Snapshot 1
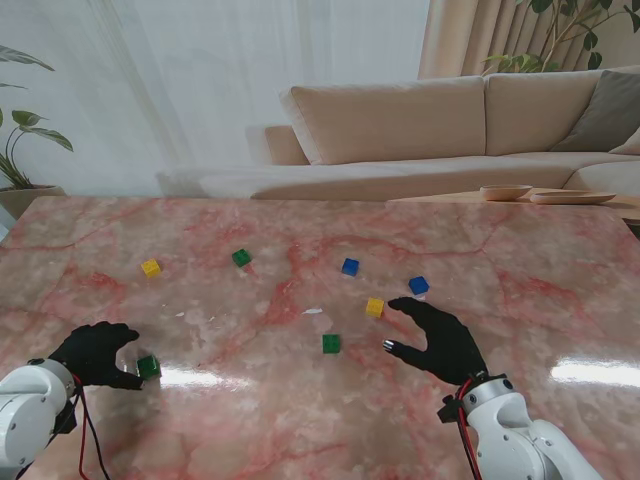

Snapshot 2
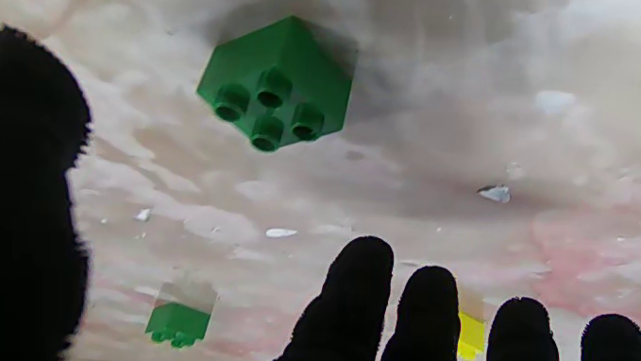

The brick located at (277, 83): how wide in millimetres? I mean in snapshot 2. 41
